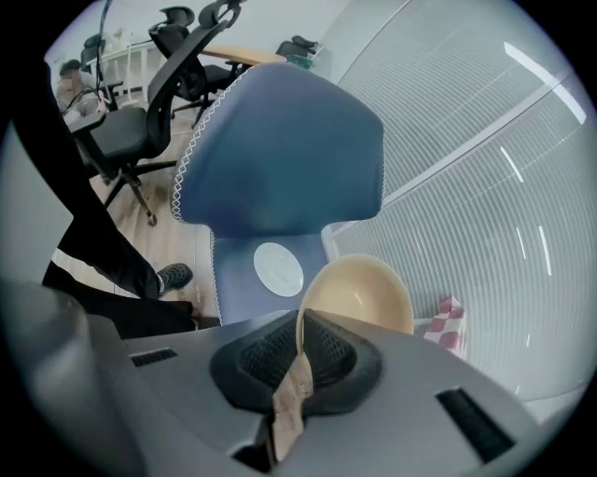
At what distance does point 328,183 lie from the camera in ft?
0.977

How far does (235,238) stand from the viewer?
41.2 cm

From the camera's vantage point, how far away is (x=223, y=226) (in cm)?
32.4

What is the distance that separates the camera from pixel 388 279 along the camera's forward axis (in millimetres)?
137

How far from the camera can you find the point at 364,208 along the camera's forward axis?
0.396 m

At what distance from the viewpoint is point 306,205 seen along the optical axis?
13.66 inches

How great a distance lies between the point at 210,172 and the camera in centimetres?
17.2

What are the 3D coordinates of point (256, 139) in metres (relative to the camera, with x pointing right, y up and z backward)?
(-0.063, 0.146, -0.175)

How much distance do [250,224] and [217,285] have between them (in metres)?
0.200

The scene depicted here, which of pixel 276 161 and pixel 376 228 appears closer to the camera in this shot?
pixel 276 161

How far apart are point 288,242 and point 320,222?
130 millimetres

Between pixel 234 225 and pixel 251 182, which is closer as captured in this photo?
pixel 251 182

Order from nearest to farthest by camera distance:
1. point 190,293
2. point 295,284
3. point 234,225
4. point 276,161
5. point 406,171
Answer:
point 276,161 → point 234,225 → point 295,284 → point 406,171 → point 190,293

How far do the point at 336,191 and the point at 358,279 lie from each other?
244 millimetres

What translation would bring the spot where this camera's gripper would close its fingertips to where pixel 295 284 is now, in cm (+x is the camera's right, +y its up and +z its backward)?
(-0.8, -8.8, -33.3)

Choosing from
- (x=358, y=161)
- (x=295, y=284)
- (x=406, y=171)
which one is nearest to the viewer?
(x=358, y=161)

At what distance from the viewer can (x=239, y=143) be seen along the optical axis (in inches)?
6.61

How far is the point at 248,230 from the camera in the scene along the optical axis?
0.388 metres

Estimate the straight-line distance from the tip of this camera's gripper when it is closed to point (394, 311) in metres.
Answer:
0.115

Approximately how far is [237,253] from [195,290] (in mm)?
547

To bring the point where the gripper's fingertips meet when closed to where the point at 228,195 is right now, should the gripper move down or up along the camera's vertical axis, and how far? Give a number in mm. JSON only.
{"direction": "up", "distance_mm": 132}

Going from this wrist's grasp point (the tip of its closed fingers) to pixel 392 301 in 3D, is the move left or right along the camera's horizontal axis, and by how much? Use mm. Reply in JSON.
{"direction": "right", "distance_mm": 108}

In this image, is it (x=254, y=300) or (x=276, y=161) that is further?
(x=254, y=300)

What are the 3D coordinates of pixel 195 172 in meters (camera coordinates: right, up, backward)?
(-0.140, 0.091, -0.155)

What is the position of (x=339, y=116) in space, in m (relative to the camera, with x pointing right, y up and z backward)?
(0.067, 0.213, -0.194)

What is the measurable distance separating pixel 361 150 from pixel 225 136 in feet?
0.845

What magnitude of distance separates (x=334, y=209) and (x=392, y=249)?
510 mm
